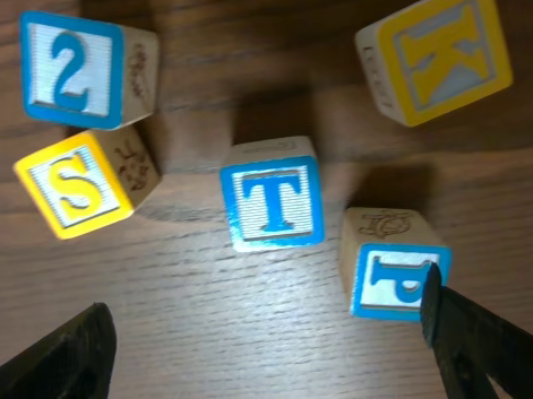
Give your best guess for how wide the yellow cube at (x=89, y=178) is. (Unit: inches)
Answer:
1.6 inches
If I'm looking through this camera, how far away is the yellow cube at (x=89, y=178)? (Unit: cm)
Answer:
11.4 centimetres
